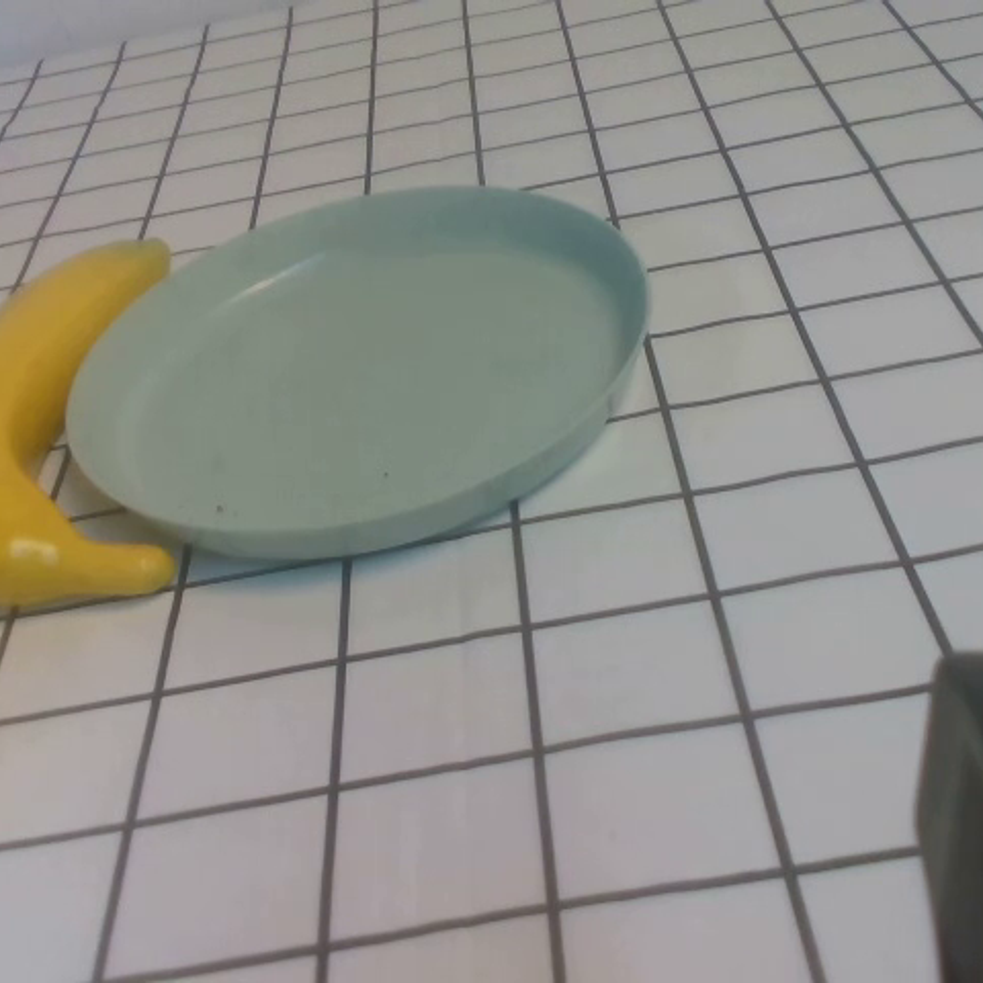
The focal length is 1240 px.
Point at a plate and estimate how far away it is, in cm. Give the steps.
Location: (365, 373)
Edge pixels: (73, 447), (645, 304)
Apparent size = √((645 − 73)² + (447 − 304)²) = 590 px
Real size ≈ 18.5 cm
Depth = focal length × real size ÷ apparent size = 1240 × 18.5 ÷ 590 = 38.9 cm
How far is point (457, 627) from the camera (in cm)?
32.6
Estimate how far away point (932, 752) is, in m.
0.118
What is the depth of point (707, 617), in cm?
31.5
